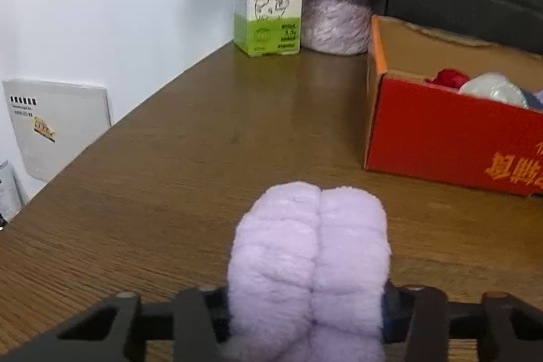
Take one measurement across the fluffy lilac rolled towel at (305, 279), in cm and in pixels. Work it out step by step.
True size ≈ 4.9 cm
Edge pixels: (227, 276), (385, 283)
Apparent size = √((385 - 227)² + (283 - 276)²) = 158 px
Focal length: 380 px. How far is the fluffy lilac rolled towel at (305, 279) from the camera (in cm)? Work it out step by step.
Distance = focal length · true size / apparent size = 380 · 4.9 / 158 = 11.8 cm
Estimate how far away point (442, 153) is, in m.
0.249
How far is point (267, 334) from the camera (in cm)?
9.9
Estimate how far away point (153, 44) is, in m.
0.668
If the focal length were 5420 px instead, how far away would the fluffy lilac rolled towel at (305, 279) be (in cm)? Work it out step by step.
Distance = focal length · true size / apparent size = 5420 · 4.9 / 158 = 168.1 cm
